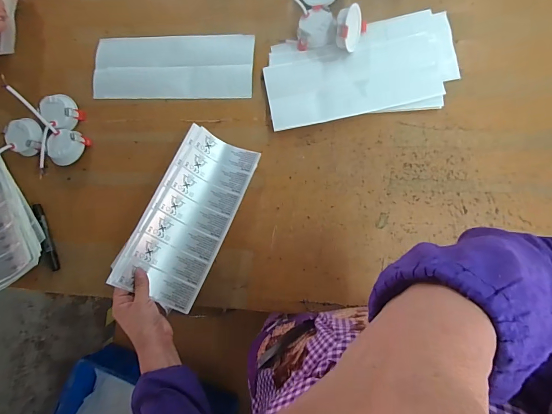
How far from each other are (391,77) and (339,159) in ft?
0.549

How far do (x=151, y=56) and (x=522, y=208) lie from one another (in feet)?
2.331

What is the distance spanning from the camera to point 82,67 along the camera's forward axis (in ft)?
2.033

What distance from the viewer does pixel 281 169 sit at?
573 millimetres

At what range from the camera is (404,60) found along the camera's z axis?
22.09 inches

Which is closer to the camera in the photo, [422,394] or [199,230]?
[422,394]

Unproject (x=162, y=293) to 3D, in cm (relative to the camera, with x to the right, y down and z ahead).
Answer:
(-18.2, 13.9, 50.1)

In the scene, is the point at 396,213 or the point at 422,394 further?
the point at 396,213

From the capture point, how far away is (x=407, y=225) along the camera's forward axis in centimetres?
54.5

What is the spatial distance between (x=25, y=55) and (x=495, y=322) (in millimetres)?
843

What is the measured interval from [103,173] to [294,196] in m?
0.360

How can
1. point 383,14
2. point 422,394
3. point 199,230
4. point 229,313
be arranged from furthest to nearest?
point 229,313
point 383,14
point 199,230
point 422,394

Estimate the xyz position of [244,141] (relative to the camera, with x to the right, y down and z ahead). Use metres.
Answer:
(-0.058, -0.121, 0.580)

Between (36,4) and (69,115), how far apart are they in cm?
26.1

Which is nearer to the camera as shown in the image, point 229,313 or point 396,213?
point 396,213

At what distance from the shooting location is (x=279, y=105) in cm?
56.9

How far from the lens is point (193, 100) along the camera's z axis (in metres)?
0.599

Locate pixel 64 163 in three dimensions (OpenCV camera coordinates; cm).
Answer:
(-40.0, -8.2, 58.3)

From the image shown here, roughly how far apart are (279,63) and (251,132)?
138mm

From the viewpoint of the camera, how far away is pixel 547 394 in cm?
19.8

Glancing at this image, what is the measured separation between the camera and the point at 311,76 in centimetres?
57.3

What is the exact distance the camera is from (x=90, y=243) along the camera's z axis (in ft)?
1.899

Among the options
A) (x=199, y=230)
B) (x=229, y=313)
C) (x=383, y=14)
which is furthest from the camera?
(x=229, y=313)
